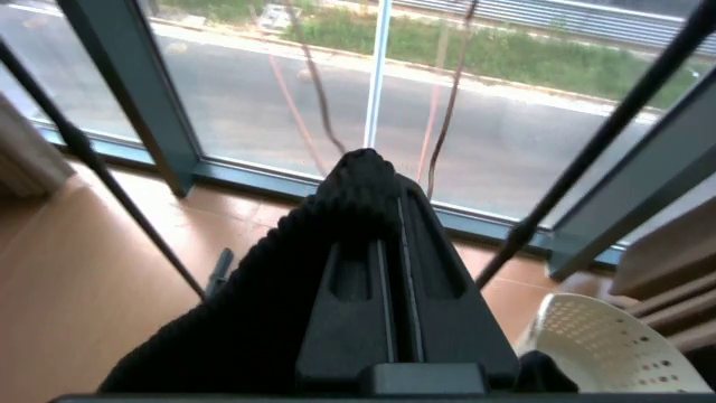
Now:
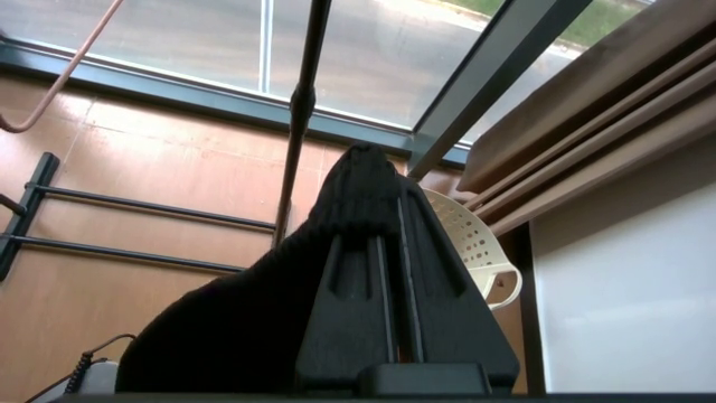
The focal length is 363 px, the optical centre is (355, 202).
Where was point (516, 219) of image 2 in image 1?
[704, 336]
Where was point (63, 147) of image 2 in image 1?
[236, 243]
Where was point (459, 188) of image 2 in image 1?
[612, 292]
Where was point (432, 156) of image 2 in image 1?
[582, 257]
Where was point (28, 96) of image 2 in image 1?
[213, 201]
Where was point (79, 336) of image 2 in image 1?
out of view
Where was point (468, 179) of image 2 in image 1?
[624, 283]
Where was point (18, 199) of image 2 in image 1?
[204, 289]
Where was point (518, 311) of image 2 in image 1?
out of view
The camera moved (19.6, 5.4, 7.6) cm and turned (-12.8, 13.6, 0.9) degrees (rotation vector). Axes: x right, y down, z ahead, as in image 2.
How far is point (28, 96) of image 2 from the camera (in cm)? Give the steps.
Same point in image 1: (213, 201)
Lens distortion: too large to triangulate
Estimated depth ≈ 125.0 cm
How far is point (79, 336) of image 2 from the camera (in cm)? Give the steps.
Same point in image 1: out of view, so can't triangulate
Estimated depth ≈ 100.2 cm
